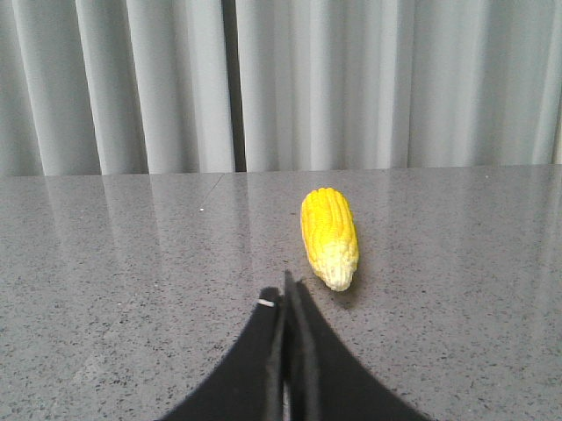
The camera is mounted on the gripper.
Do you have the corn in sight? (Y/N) Y
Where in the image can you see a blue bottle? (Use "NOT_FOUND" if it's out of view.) NOT_FOUND
